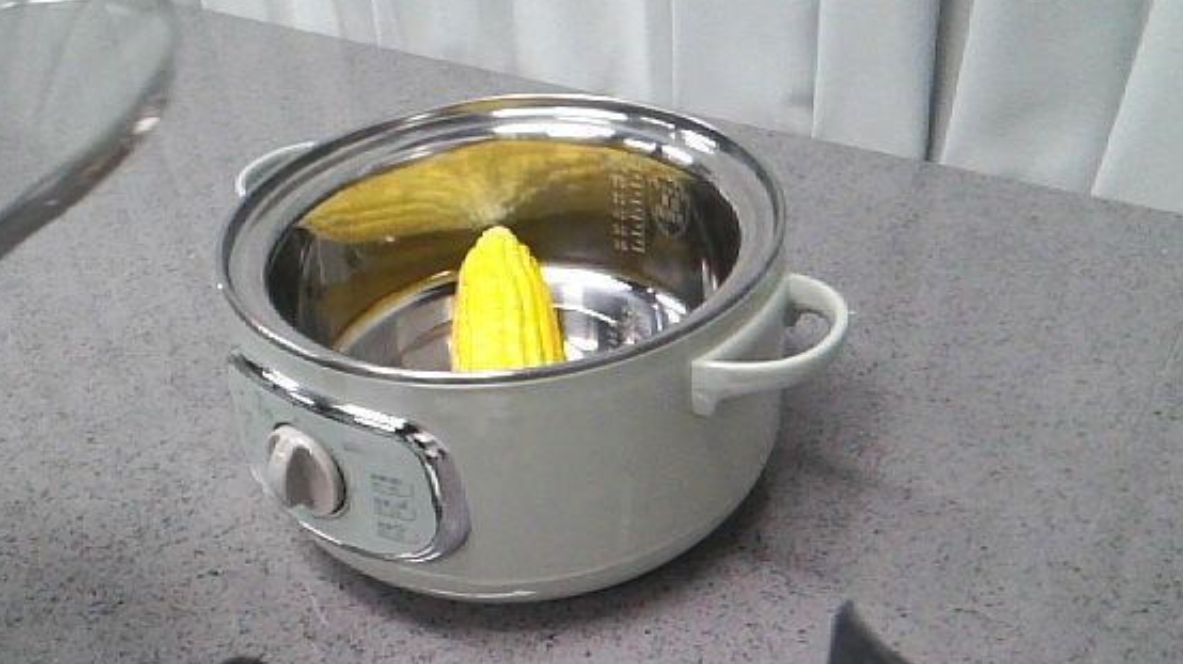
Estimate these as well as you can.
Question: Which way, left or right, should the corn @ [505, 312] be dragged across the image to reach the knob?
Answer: left

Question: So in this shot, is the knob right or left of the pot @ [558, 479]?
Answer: left

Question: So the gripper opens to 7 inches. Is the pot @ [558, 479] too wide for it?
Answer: yes

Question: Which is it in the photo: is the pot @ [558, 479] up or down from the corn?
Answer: down

